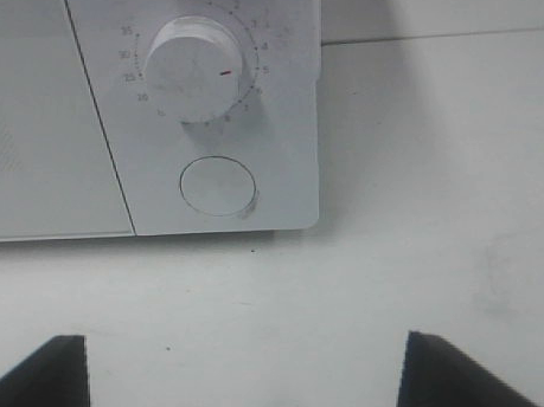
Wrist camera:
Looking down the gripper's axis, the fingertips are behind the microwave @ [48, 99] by 156 mm.
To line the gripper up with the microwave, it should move 79 mm left and 31 mm up.
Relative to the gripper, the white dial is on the left.
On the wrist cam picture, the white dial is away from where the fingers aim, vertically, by 50 mm up.
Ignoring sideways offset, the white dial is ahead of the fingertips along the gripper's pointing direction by 124 mm.
